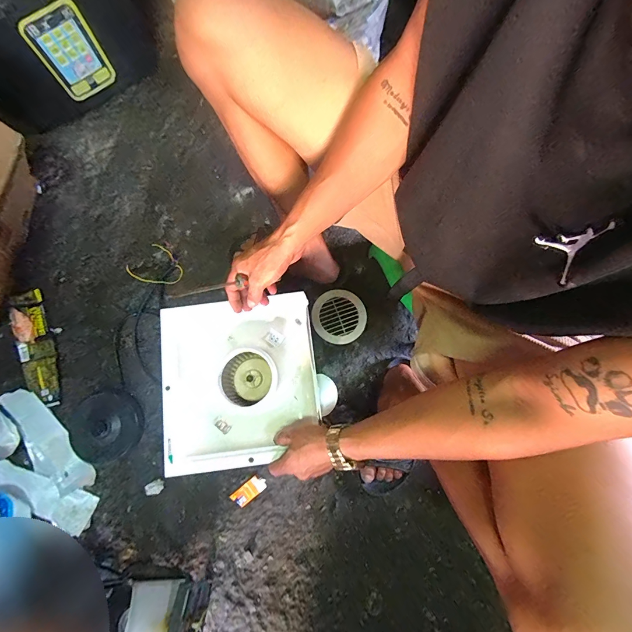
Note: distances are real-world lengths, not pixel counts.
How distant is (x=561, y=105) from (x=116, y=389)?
0.831 m

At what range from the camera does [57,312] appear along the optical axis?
29.54 inches

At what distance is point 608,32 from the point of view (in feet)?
0.588

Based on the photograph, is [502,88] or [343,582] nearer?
[502,88]

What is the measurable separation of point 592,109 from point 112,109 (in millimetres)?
1050

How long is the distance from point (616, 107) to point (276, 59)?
33.1 centimetres

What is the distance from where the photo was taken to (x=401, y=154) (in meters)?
0.394

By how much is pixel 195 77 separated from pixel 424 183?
301mm

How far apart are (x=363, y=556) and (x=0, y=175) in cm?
99.3

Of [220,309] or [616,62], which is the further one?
[220,309]

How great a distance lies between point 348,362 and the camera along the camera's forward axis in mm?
727

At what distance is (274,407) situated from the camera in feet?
1.934

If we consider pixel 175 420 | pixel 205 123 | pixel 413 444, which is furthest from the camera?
pixel 205 123

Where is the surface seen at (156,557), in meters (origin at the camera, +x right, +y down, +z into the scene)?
(-0.318, 0.481, 0.657)

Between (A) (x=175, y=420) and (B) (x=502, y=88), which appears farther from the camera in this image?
(A) (x=175, y=420)

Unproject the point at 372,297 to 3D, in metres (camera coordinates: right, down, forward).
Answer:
(0.131, -0.042, 0.757)

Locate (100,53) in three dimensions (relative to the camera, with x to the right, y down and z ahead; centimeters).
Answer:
(-48.5, -59.0, 74.2)

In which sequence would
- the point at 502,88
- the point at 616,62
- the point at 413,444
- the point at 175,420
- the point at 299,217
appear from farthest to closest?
the point at 175,420, the point at 299,217, the point at 413,444, the point at 502,88, the point at 616,62

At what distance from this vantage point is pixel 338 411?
2.303 ft

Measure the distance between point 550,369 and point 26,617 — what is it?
885 mm

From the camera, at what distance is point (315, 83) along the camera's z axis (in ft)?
1.282

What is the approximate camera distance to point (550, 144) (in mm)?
241

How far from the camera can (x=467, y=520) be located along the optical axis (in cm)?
37.8
